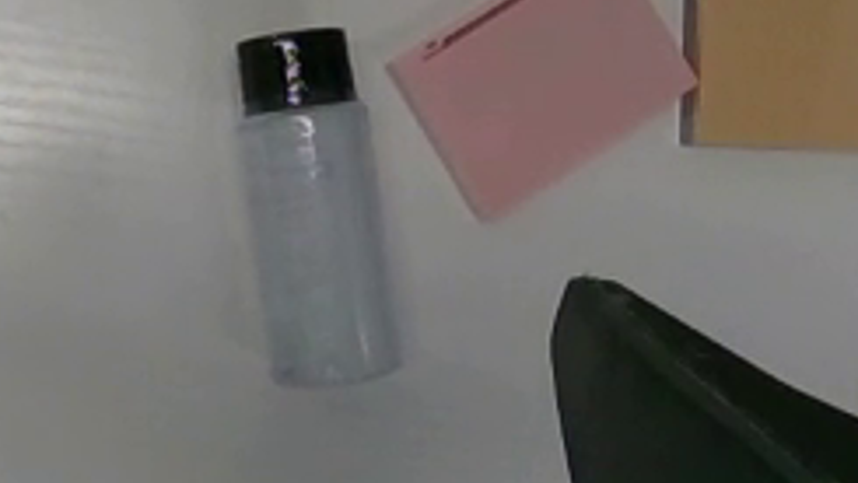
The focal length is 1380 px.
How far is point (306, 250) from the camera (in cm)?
34.8
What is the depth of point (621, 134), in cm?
38.4
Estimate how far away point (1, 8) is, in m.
0.366
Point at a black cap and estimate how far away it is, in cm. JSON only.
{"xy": [288, 71], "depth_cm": 34.7}
